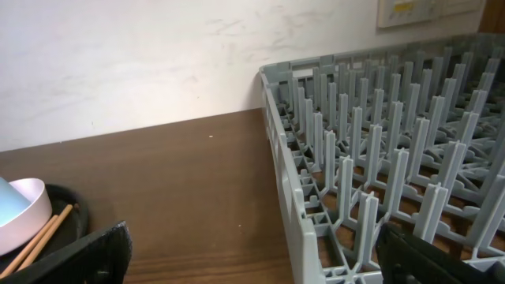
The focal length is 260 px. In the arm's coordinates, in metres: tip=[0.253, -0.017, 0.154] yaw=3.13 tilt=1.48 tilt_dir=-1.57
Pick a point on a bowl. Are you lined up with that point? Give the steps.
Bowl: pixel (18, 231)
Where the gripper would land if it went straight down: below the picture
Error right in the picture ≈ -0.311 m
Error up in the picture ≈ 0.150 m
Picture right, in the arm's axes = (cos(yaw), sin(yaw)) = (cos(3.13), sin(3.13)) = (-1.000, 0.012)
Picture up, in the arm's axes = (-sin(yaw), cos(yaw)) = (-0.012, -1.000)
Move = error right × picture right + error up × picture up = -0.311 × (-1.000, 0.012) + 0.150 × (-0.012, -1.000) = (0.309, -0.154) m
New position = tip + move = (0.253, -0.017) + (0.309, -0.154) = (0.562, -0.171) m
Distance to move = √(0.309² + (-0.154)²) = 0.345 m
Lined up (within 0.02 m)? 0.345 ≥ 0.02, so no
